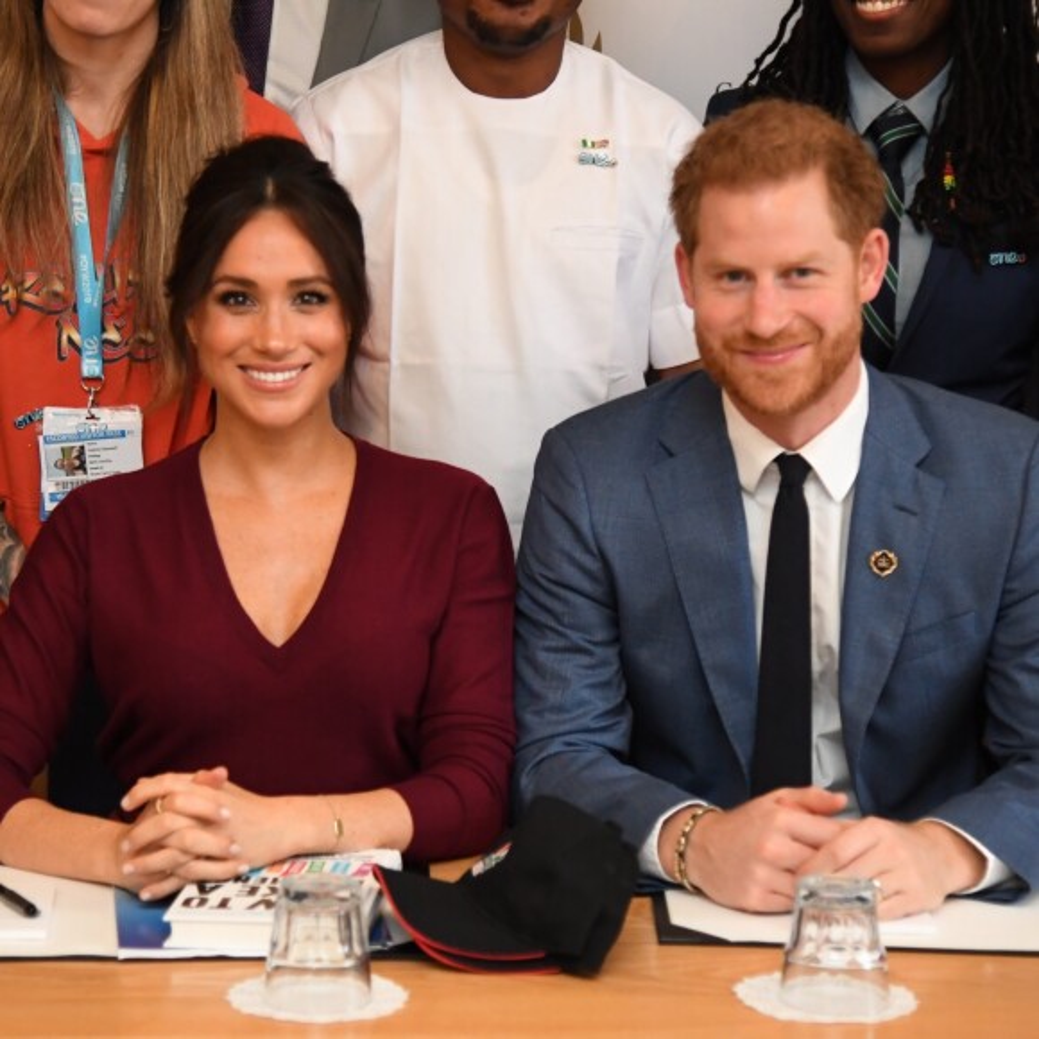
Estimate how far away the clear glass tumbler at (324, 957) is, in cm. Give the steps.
Edge pixels: (317, 876), (317, 1020)
Actual size ≈ 12.1 cm
Apparent size = 1020 - 876 = 144 px
Focal length ≈ 2060 px
Distance = focal length · actual size / apparent size = 2060 · 12.1 / 144 = 173.1 cm
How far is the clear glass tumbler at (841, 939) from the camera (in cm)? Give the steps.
Edge pixels: (835, 876), (835, 1020)
Actual size ≈ 12.1 cm
Apparent size = 1020 - 876 = 144 px
Distance = focal length · actual size / apparent size = 2060 · 12.1 / 144 = 173.1 cm
